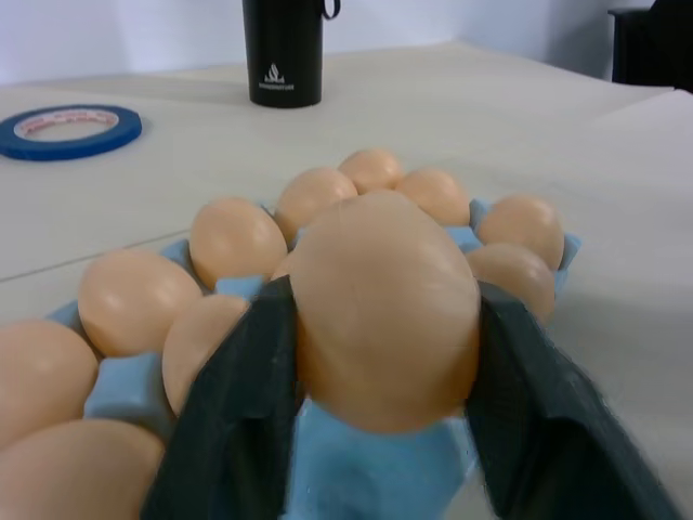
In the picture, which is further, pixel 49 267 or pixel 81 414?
pixel 49 267

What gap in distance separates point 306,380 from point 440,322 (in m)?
0.028

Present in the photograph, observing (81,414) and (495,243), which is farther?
(495,243)

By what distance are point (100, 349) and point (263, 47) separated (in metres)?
0.371

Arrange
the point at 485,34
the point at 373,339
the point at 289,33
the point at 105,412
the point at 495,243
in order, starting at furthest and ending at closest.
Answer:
1. the point at 485,34
2. the point at 289,33
3. the point at 495,243
4. the point at 105,412
5. the point at 373,339

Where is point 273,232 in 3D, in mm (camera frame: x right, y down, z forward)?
(-32, -13, 193)

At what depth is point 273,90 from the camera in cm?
44.9

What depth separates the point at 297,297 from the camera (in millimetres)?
81

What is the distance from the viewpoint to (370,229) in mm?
80

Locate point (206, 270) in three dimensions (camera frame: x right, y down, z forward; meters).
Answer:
(-0.058, 0.003, 0.177)

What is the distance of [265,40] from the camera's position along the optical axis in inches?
16.45

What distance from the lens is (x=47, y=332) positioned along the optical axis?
0.447 feet

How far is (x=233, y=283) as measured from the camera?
16.9 centimetres

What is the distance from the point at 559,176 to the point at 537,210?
0.155 metres

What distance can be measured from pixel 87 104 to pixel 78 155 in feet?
0.396

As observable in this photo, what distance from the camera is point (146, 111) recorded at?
44.0 cm

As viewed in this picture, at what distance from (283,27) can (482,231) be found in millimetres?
310

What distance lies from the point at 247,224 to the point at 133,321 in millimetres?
63

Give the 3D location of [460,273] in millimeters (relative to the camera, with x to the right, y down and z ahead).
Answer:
(22, 2, 80)

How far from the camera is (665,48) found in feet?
2.818

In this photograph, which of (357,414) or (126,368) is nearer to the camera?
(357,414)

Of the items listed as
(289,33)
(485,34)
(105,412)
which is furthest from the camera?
(485,34)

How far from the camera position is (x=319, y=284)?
0.078 metres
